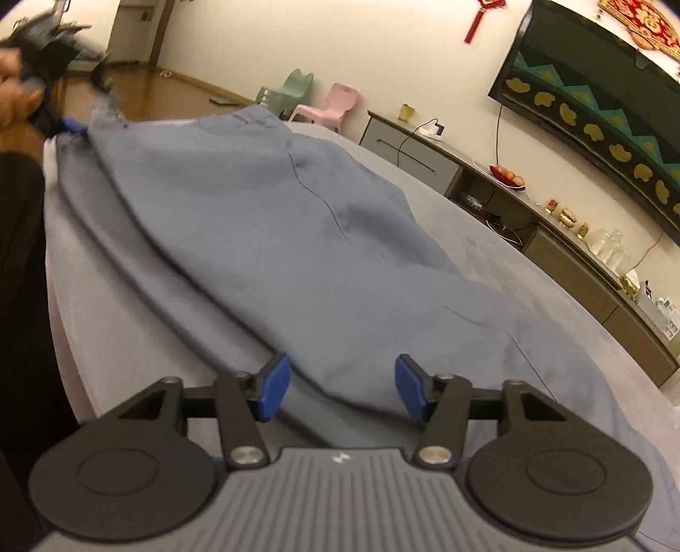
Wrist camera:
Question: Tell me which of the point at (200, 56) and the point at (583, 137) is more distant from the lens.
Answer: the point at (200, 56)

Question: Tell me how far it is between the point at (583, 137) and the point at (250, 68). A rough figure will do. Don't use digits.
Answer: three hundred seven centimetres

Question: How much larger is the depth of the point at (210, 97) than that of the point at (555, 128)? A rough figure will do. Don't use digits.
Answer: one hundred forty-six centimetres

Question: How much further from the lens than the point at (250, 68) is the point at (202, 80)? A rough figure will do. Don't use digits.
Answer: fifty-one centimetres

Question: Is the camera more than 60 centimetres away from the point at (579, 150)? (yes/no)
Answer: yes

